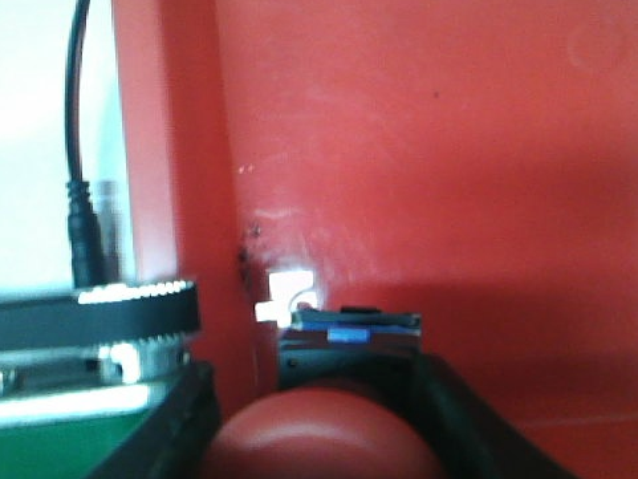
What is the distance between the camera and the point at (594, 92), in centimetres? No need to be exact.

20 cm

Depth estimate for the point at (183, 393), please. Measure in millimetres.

100 mm

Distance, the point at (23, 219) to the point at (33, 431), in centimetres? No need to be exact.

10 cm

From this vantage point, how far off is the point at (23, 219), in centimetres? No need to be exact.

21 cm

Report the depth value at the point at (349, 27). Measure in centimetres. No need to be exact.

21 cm

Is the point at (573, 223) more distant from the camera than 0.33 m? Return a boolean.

false

